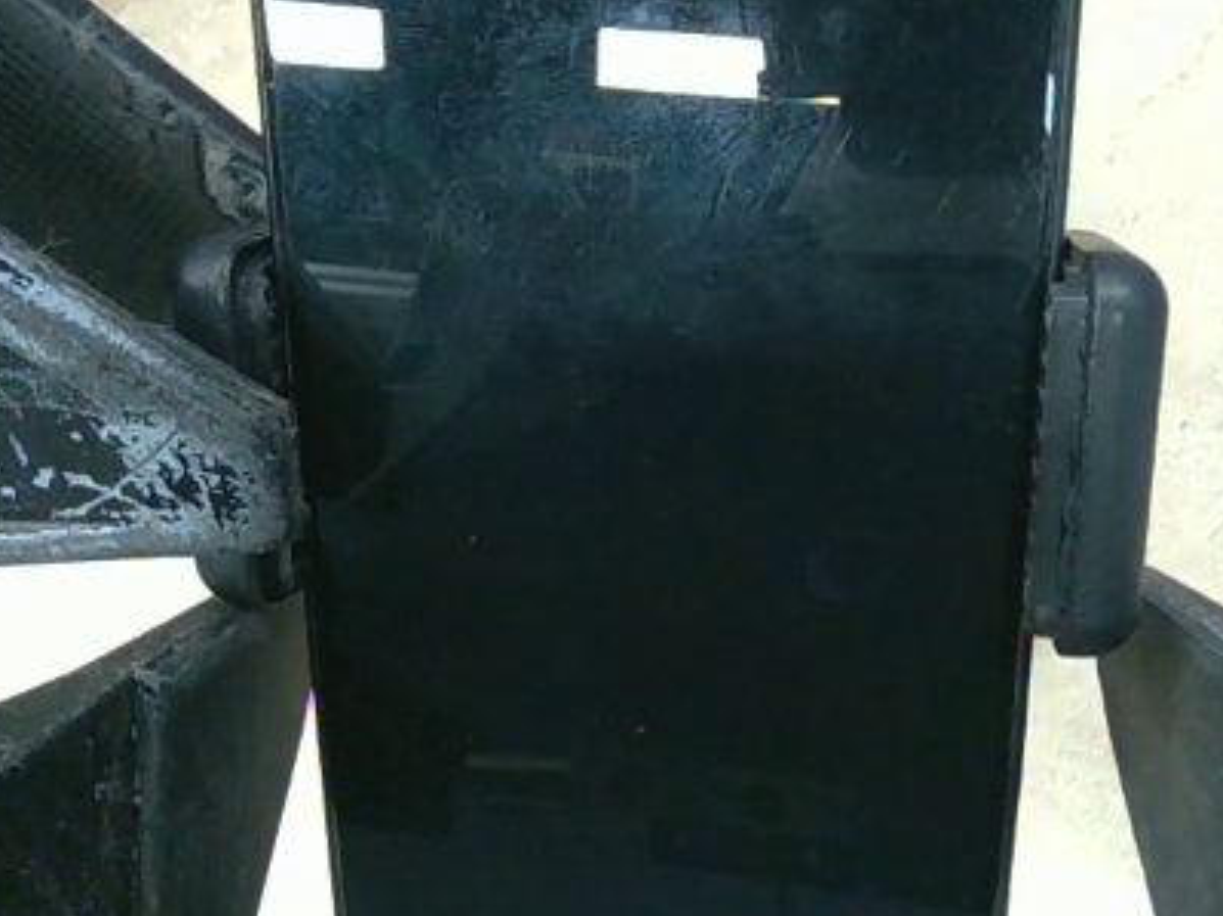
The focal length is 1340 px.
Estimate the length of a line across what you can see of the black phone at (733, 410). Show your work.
Actual span ~ 6.7 cm
Edges: (298, 410), (1034, 410)
Span in the image = 1034 - 298 = 736 px
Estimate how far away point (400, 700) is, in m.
0.132
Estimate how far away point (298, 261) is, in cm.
12.1
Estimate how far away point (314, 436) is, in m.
0.126
